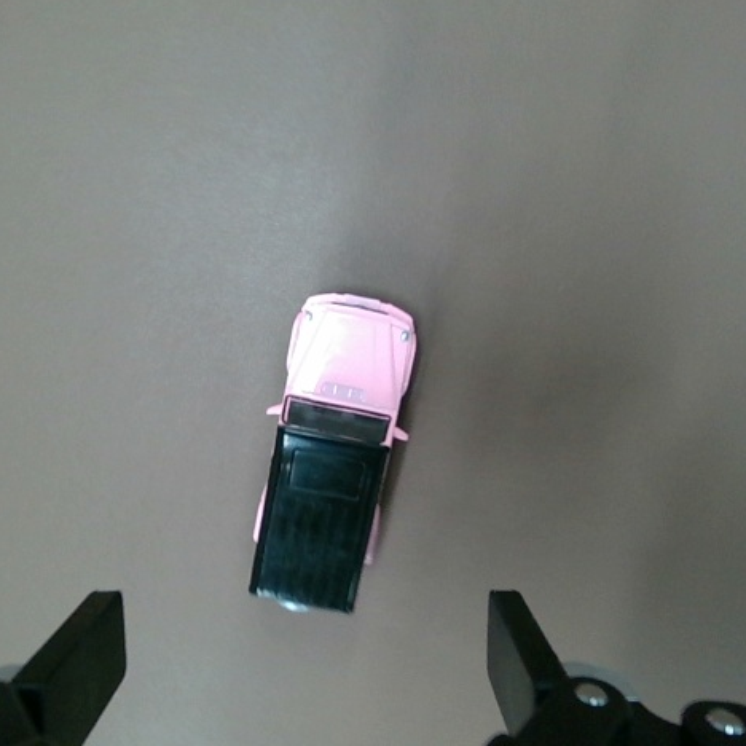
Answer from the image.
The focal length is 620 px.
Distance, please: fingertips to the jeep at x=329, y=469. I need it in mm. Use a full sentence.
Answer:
The gap between the jaw tips and the jeep at x=329, y=469 is about 77 mm.
